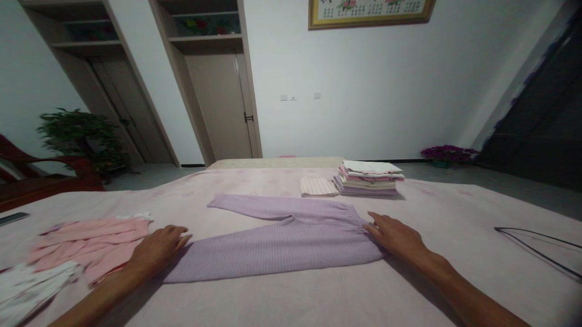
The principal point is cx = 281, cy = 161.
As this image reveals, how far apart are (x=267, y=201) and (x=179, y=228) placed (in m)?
0.29

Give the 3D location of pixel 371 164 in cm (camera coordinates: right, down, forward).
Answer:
(36.7, 1.9, 58.1)

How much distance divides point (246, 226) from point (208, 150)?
209.5 centimetres

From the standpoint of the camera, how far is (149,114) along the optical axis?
1942mm

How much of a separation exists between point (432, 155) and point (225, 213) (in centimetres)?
272.8

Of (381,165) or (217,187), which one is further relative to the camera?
(217,187)

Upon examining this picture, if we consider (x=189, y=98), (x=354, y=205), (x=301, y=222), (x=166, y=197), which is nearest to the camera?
(x=301, y=222)

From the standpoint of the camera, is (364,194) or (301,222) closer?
(301,222)

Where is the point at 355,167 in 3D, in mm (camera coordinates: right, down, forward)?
(294, 31, 562)

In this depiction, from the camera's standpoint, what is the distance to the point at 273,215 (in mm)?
476

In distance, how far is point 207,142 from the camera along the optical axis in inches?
85.34

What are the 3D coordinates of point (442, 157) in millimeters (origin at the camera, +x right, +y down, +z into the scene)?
(2212, -73, 1943)

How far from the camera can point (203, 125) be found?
2043 millimetres

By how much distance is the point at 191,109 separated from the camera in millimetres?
1801

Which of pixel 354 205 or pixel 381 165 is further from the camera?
pixel 381 165

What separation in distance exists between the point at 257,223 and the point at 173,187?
21.73 inches

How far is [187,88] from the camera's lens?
1730mm

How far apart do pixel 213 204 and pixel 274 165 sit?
0.49 metres

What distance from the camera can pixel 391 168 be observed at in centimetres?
53.8

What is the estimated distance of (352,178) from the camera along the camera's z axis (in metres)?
0.55

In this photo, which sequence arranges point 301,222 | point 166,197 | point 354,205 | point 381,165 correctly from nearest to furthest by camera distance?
1. point 301,222
2. point 354,205
3. point 381,165
4. point 166,197

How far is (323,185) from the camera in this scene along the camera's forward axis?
0.65m

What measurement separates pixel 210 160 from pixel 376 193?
231.8cm
